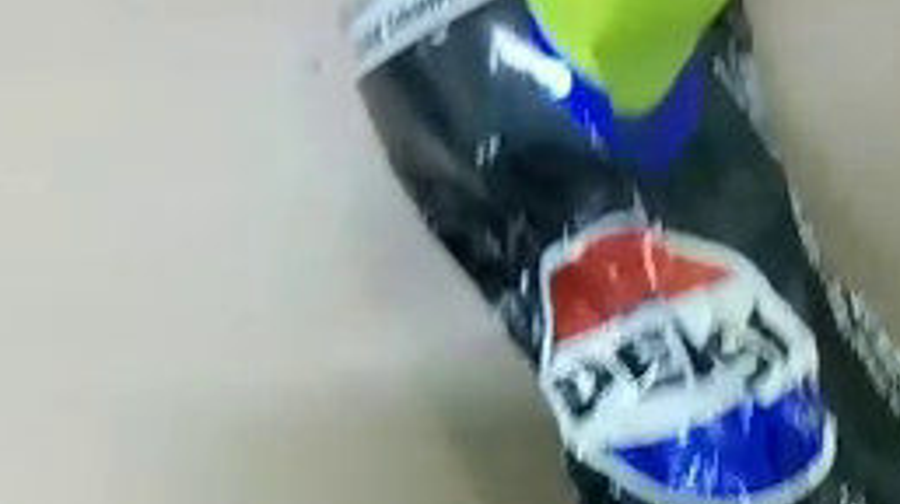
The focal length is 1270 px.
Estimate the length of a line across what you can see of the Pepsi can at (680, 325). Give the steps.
True size ≈ 4.6 cm
Opposite edges: (539, 391), (822, 260)
Size in pixels = √((822 - 539)² + (391 - 260)²) = 312 px
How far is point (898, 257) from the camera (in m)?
0.211
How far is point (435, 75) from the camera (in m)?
0.166
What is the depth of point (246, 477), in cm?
23.7
